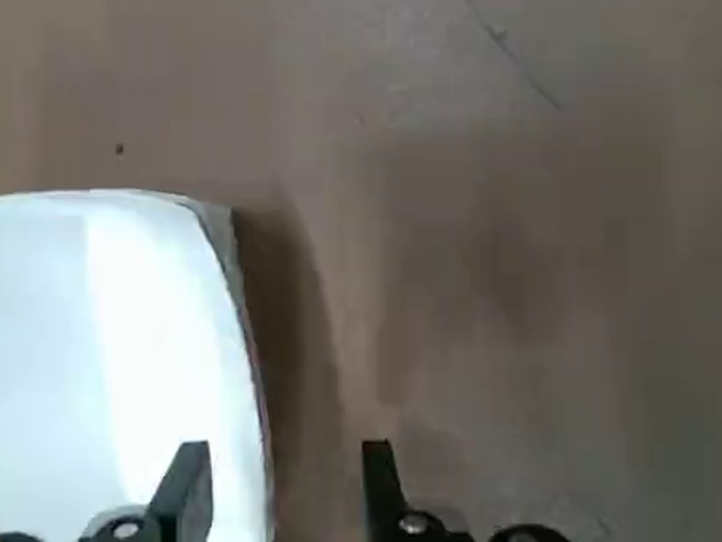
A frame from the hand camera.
Prompt: distance camera the spot at pixel (97, 358)
[centimeters]
Response: 15.1cm.

Prompt: What's the z-distance of pixel (180, 470) from the camera, in centimeters?
Response: 13.3cm.

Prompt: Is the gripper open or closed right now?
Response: The gripper is open.

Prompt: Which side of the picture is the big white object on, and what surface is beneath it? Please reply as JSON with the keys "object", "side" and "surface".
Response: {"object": "white object with rounded corner", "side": "left", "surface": "brown surface"}

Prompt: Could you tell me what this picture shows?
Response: It is a close view from above of a brownish surface with a smooth white object with a rounded corner at the left and two black gripper fingers at the bottom edge.

